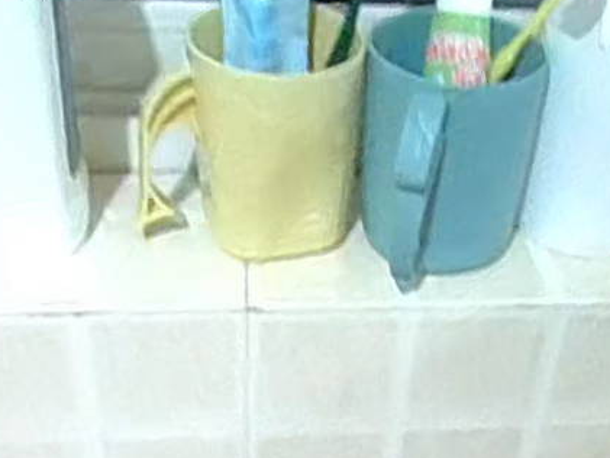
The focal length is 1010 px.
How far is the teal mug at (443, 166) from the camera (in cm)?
48.2
